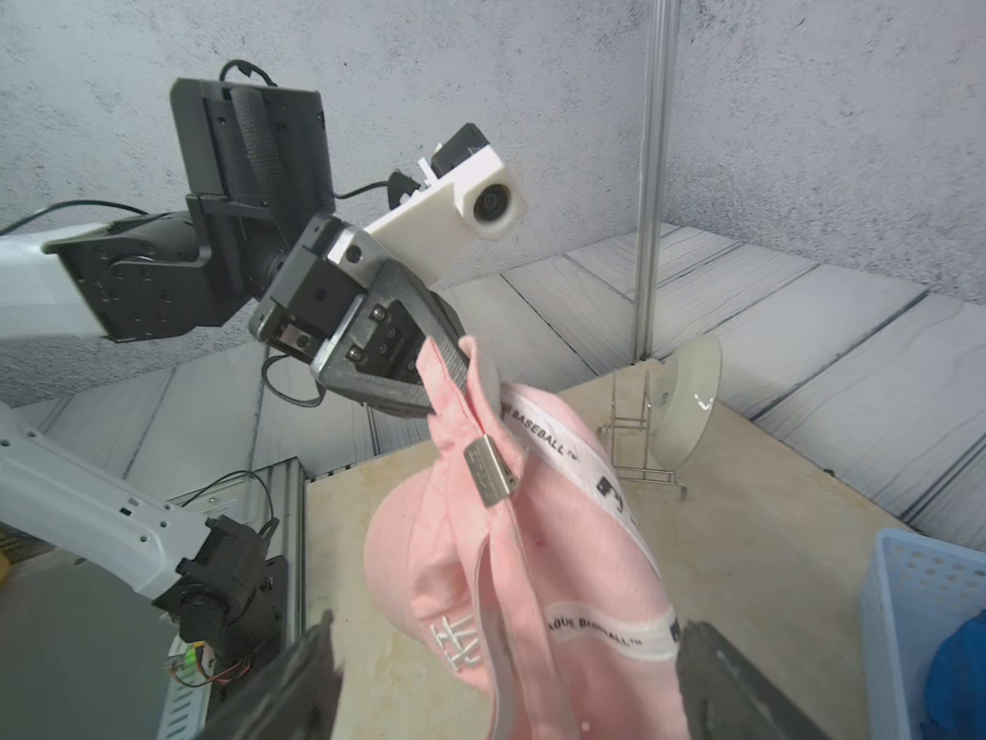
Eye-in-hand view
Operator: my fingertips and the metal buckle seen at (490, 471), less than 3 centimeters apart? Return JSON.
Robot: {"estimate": false}
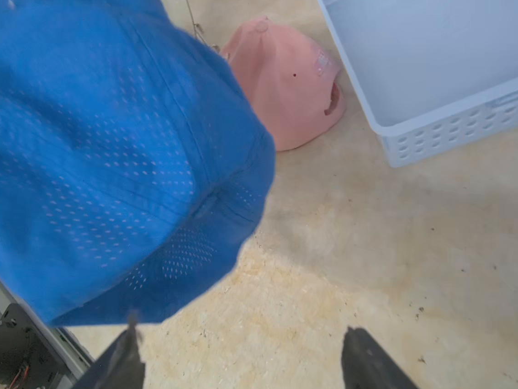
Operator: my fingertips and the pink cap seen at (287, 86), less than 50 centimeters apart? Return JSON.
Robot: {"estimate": true}
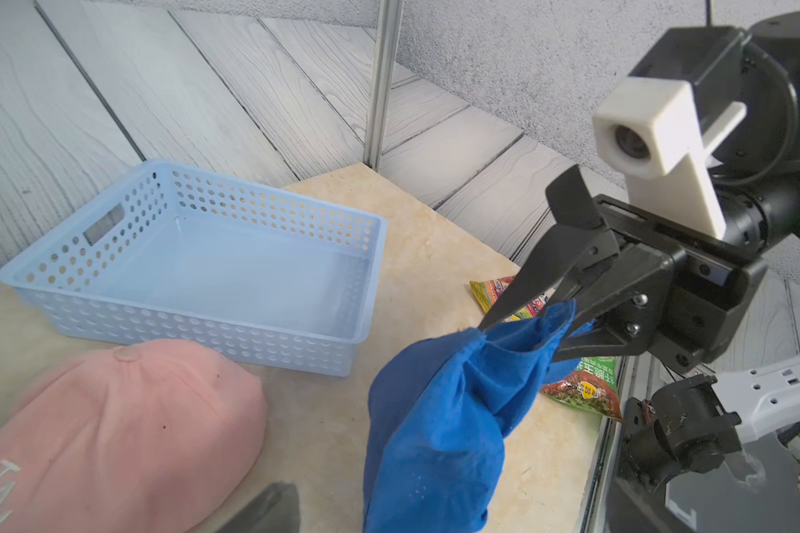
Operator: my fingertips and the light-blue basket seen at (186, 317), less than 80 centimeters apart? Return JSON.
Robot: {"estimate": true}
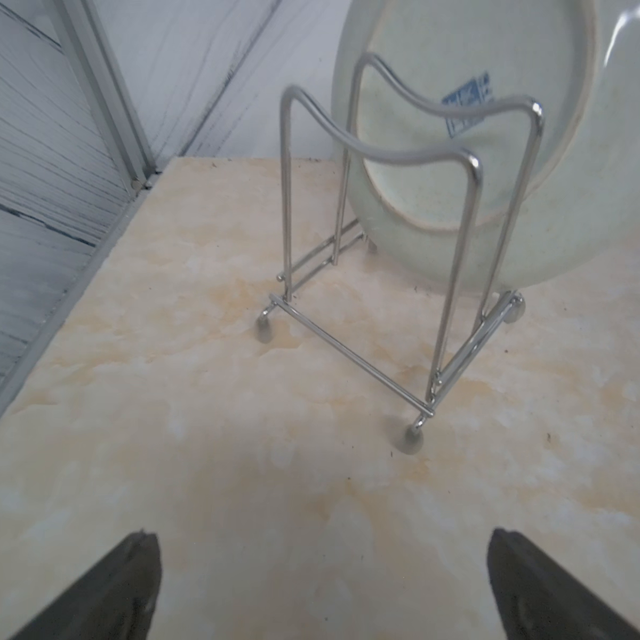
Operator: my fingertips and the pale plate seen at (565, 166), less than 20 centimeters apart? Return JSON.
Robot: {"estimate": true}
